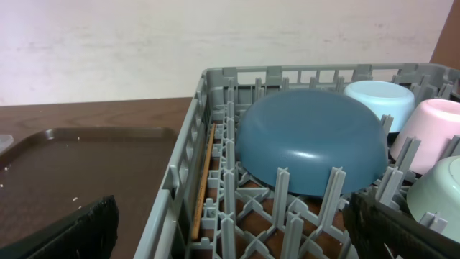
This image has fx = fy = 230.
(1) Should the jaws be shifted right to match up with the pink cup near (x=433, y=122)?
Solution: Yes.
(2) gripper has to go right for the brown tray near (x=85, y=164)?
Solution: No.
(3) Am I, at my fingertips, closer than 0.4 m to the bowl near (x=310, y=132)?
Solution: Yes.
